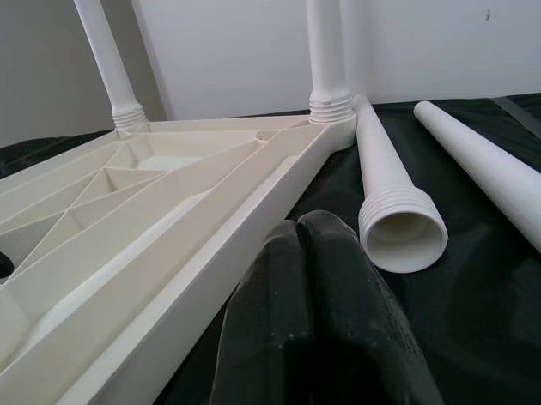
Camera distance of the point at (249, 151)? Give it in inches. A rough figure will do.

Somewhere near 14 inches.

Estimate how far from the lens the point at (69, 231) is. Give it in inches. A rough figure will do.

Roughly 11 inches.

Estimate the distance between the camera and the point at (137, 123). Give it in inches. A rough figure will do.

Roughly 20 inches.

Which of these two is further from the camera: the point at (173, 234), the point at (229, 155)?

The point at (229, 155).

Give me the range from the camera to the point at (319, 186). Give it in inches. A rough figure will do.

Looks like 12 inches.

